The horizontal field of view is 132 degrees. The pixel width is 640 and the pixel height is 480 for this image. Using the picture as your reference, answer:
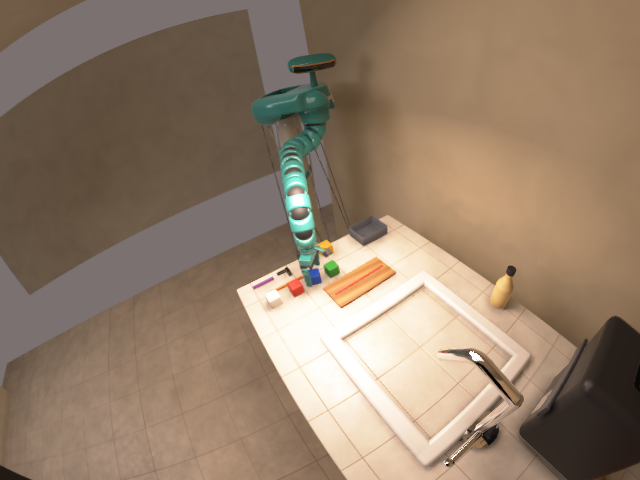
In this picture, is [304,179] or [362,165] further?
[362,165]

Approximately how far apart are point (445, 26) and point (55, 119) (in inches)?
171.87

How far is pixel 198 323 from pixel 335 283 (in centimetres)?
164.2

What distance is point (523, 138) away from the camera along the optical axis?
81.7cm

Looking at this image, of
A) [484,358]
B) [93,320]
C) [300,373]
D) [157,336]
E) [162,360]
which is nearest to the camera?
[484,358]

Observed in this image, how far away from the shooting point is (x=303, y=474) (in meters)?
1.166

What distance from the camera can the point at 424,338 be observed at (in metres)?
0.846

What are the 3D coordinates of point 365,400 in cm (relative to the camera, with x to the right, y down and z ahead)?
(13.4, 47.3, 71.5)

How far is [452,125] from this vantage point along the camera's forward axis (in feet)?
3.614

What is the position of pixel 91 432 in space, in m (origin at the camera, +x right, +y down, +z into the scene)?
(-1.843, 1.553, 1.295)

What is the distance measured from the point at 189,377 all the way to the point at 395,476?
175.8cm

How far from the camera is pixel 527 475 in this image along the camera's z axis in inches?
15.67

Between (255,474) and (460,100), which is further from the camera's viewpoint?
(255,474)

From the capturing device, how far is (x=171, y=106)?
10.277 feet

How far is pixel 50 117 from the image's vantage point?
7.153 feet

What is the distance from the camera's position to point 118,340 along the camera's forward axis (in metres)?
2.070

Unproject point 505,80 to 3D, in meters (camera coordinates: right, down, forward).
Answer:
(0.702, -0.603, 0.761)

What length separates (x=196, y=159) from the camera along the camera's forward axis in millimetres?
3701

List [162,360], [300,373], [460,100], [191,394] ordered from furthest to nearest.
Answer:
[162,360]
[191,394]
[460,100]
[300,373]

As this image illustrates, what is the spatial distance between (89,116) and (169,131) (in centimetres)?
123.6

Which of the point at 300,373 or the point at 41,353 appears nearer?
the point at 300,373

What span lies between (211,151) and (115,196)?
1.618 meters

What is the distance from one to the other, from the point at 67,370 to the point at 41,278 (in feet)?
8.126
